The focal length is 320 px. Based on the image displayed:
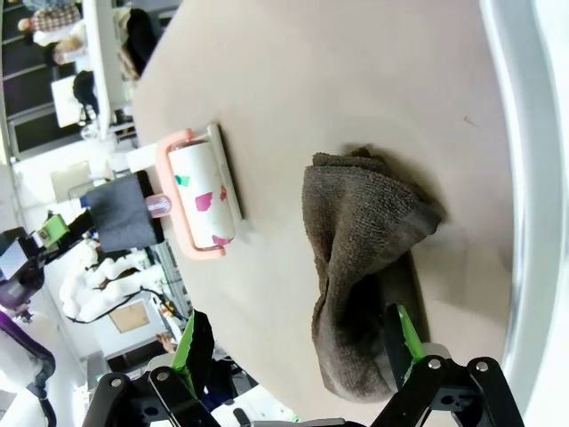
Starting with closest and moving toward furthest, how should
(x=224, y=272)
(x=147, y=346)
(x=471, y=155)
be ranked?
(x=471, y=155) → (x=224, y=272) → (x=147, y=346)

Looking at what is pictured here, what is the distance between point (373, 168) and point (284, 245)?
0.148 metres

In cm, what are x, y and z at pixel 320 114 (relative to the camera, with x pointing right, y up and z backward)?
(2.3, 6.8, -20.1)

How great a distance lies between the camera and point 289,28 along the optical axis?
194 mm

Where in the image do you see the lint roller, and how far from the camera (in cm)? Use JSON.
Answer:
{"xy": [200, 197], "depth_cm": 30.9}

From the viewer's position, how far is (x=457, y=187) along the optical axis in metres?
0.139

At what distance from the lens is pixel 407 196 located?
14.3cm

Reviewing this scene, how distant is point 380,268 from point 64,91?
5.072m

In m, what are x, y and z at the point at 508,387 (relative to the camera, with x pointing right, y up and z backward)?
(0.064, -0.048, -0.068)

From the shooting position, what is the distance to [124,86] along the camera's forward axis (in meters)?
1.344

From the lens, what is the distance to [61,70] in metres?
4.008

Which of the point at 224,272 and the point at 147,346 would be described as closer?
the point at 224,272

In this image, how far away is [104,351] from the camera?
5.123m

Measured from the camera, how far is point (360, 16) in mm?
147

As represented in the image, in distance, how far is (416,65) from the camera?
0.440 ft

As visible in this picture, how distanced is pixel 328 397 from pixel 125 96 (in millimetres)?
1523

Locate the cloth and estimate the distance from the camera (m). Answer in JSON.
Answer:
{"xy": [364, 258], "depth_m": 0.153}

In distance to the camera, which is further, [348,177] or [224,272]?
[224,272]

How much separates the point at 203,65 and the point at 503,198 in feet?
1.029
